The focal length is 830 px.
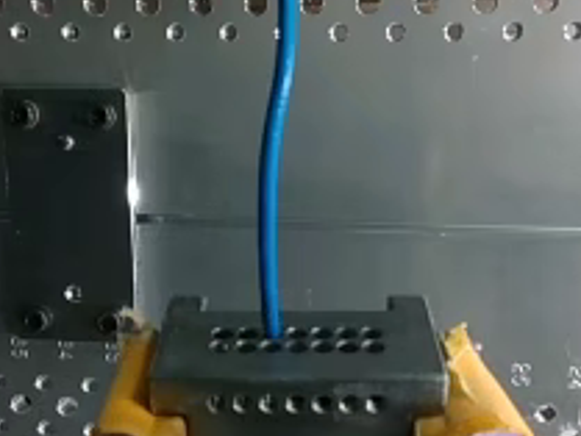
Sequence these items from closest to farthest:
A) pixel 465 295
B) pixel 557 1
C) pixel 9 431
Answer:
pixel 557 1, pixel 465 295, pixel 9 431

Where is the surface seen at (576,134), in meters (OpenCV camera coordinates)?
(0.100, -0.029, 0.296)

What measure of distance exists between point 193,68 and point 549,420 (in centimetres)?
18.8

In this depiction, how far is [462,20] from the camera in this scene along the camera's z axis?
0.294m

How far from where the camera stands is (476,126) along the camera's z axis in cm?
30.0

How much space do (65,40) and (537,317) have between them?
0.203 m

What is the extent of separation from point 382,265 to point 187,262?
7.5 cm

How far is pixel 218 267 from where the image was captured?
0.322m

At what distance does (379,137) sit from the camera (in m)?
0.305

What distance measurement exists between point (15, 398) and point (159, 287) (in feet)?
0.265

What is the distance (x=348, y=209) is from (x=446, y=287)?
0.153 ft

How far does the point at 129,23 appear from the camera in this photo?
0.309 m

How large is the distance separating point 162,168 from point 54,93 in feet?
0.160

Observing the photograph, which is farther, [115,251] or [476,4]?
[115,251]

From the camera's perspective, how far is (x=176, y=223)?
12.65 inches

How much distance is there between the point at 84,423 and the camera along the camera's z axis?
0.342 metres

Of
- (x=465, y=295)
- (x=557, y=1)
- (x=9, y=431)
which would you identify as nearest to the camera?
(x=557, y=1)

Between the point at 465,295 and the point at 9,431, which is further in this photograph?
the point at 9,431

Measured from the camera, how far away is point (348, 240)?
31.4 centimetres

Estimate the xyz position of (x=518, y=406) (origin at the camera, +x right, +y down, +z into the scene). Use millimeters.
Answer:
(87, 72, 317)

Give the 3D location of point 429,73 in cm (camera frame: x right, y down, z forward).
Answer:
(4.9, -5.1, 29.9)

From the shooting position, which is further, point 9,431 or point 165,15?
point 9,431

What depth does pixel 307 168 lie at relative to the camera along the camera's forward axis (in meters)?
0.311
